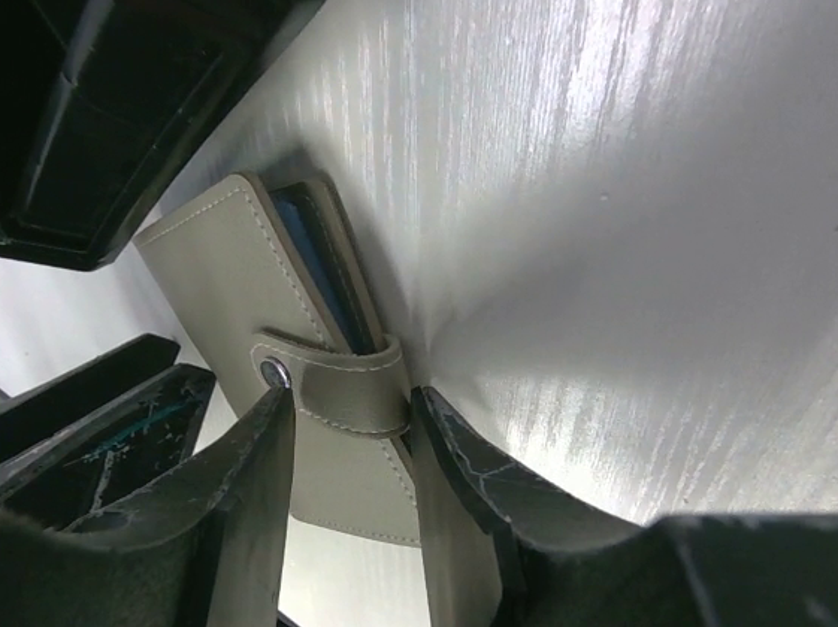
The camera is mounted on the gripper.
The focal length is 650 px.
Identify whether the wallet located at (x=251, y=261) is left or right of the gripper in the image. left
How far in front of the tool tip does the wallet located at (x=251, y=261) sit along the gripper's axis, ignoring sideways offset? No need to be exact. 2 centimeters
